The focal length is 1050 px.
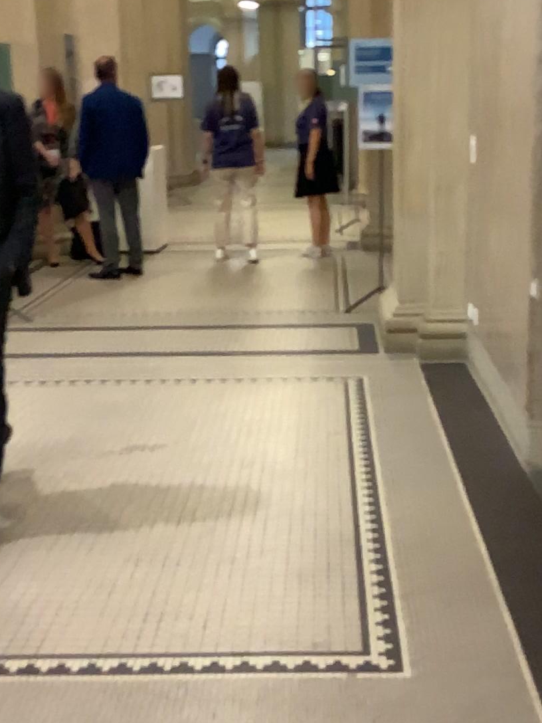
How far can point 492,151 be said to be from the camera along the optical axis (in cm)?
397

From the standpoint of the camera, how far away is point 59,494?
13.0ft

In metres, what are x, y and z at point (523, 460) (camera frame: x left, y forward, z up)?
(-0.98, 4.08, -0.38)

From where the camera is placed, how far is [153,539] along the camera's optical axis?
3.54 m

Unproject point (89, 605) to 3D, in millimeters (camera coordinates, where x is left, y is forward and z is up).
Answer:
(528, 3117, -706)

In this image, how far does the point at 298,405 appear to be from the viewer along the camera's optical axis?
491cm

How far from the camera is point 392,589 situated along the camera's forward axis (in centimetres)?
312

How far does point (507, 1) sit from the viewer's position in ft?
12.3

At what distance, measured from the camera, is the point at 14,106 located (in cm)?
341

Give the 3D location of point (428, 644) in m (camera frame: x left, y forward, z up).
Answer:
(-0.42, 2.82, -0.75)

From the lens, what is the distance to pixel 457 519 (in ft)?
11.8

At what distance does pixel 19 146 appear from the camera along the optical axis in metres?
3.42
